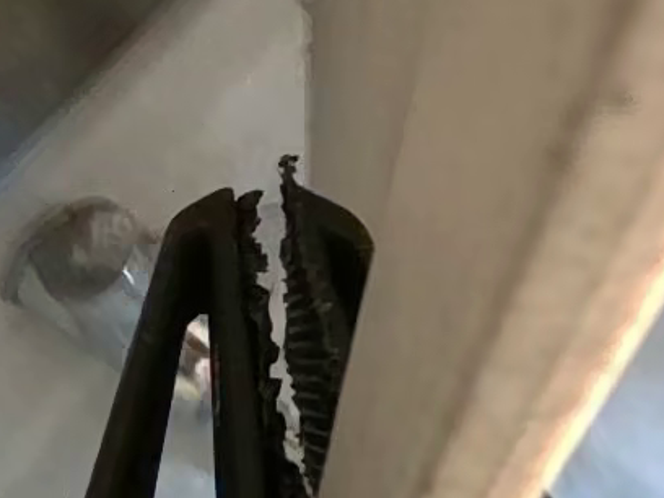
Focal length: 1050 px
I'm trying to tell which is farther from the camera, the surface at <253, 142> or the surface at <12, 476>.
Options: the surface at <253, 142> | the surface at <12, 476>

the surface at <253, 142>

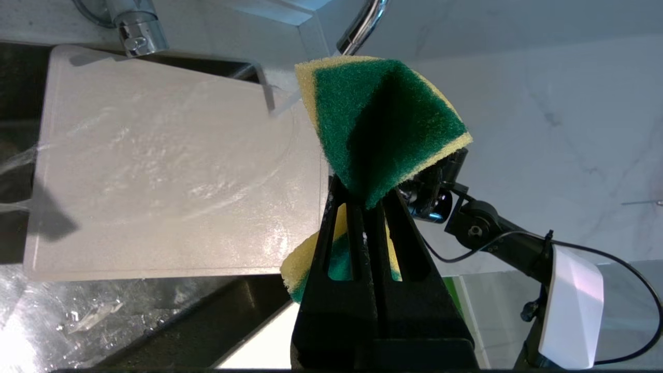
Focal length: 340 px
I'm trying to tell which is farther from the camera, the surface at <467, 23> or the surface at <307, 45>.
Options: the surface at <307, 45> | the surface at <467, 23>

the surface at <307, 45>

